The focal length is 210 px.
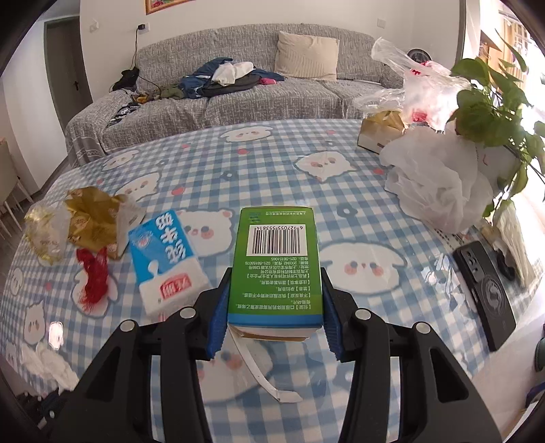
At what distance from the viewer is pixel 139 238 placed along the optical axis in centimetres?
19.0

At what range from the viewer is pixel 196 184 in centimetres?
31.6

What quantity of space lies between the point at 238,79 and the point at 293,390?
1.262m

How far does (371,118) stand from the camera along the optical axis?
355 mm

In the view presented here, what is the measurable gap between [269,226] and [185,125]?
96.4cm

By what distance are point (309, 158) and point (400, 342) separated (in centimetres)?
33.9

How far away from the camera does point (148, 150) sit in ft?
1.366

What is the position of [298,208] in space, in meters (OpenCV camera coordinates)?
(0.013, -0.008, 0.131)

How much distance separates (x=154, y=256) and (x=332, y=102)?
1041 millimetres

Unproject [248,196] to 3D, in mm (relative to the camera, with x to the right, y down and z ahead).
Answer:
(-41, -37, 294)

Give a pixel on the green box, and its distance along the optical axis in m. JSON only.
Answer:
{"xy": [276, 262], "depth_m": 0.109}

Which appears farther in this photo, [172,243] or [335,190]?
[335,190]

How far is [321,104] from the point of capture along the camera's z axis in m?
0.906

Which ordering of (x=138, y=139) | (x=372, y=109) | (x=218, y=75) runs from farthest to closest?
(x=218, y=75)
(x=138, y=139)
(x=372, y=109)

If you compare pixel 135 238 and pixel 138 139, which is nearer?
pixel 135 238

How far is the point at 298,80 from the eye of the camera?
3.591 ft

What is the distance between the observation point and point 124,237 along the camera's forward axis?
0.729ft

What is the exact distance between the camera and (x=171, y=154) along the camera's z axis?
15.36 inches
